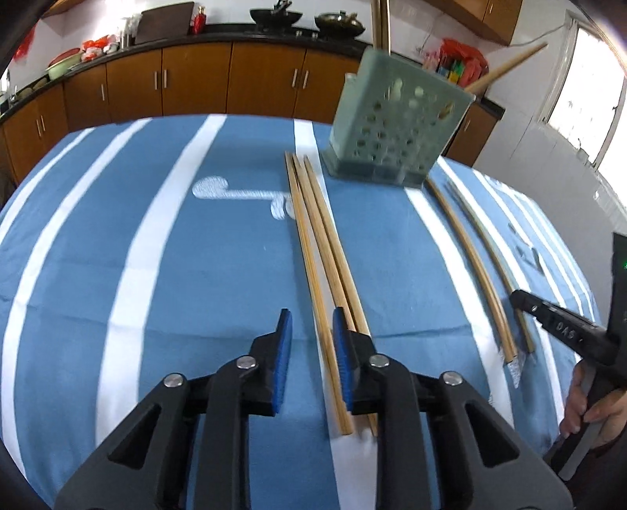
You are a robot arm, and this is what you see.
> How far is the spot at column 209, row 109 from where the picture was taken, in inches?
42.2 in
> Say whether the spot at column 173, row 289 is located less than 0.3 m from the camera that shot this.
yes
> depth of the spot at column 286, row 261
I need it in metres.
0.167 m
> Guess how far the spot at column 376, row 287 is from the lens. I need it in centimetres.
17.0 cm
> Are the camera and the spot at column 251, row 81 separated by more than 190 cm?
no
